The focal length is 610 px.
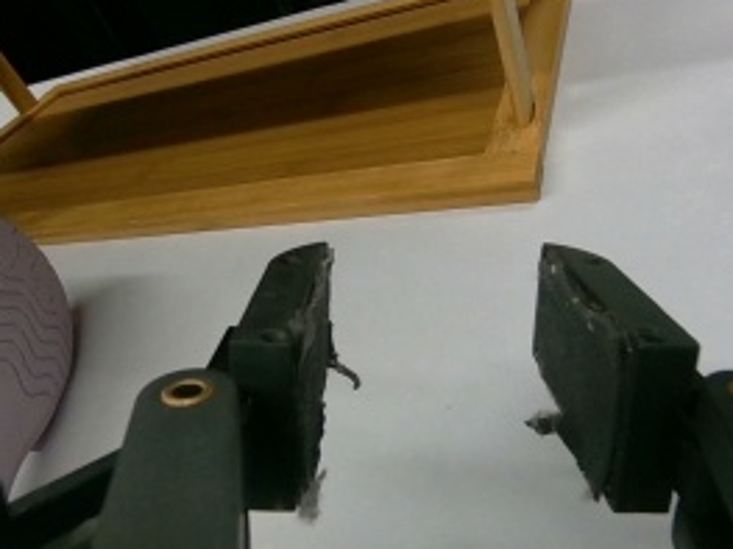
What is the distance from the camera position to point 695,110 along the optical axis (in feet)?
0.70

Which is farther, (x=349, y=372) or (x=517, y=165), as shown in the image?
(x=517, y=165)

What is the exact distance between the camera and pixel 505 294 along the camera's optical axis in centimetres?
18.2

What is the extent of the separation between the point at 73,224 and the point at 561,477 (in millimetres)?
271

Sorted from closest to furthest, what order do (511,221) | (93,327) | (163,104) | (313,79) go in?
(511,221)
(93,327)
(313,79)
(163,104)

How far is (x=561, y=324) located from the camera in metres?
0.09

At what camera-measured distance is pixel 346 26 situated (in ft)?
1.33

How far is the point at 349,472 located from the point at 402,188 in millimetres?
110

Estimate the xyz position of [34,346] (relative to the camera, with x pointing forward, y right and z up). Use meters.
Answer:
(0.209, -0.113, -0.025)

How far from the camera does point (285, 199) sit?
25.2 cm

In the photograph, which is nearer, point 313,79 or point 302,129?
point 302,129

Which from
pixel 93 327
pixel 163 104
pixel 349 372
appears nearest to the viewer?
pixel 349 372

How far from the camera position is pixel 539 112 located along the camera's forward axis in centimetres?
23.2

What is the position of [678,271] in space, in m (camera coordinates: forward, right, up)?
(0.165, 0.086, 0.001)

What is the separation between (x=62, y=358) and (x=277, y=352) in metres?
0.18

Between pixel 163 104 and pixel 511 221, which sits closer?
pixel 511 221

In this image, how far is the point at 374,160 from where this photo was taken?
0.849ft

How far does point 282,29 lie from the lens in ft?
1.45

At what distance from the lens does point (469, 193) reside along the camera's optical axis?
215 mm

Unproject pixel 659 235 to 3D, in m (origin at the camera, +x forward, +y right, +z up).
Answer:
(0.177, 0.087, 0.012)

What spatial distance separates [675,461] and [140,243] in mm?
262
